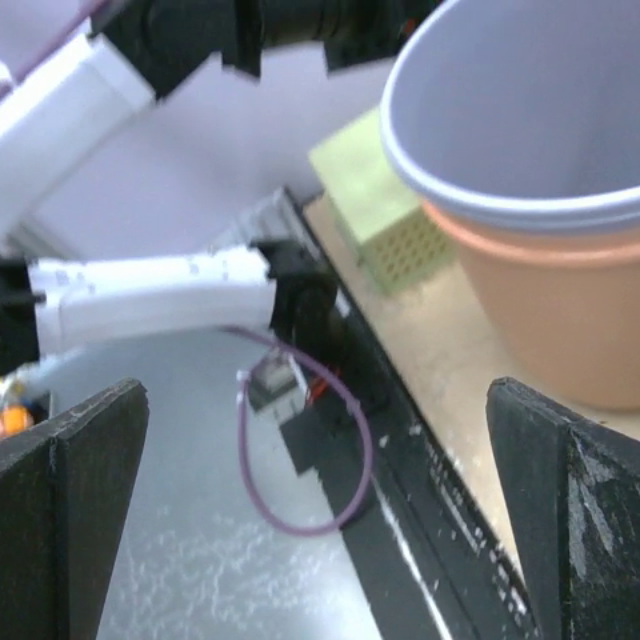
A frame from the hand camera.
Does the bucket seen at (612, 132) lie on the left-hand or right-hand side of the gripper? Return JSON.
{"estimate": "right"}

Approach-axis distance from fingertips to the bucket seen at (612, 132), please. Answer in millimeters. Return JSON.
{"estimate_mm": 343}

